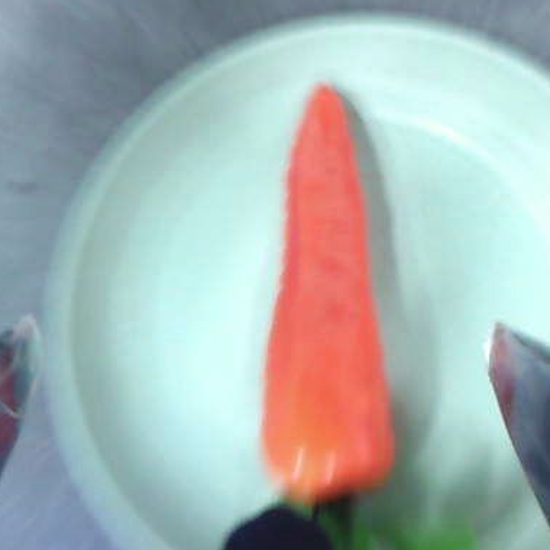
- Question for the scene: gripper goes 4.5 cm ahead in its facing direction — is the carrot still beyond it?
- Yes.
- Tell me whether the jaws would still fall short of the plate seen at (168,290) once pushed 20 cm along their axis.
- No.
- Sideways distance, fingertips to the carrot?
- Approximately 1.9 cm right.
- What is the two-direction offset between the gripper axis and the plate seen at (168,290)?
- It's 3.7 cm left and 4.4 cm down.
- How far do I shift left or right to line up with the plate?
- It's 3.7 cm left.
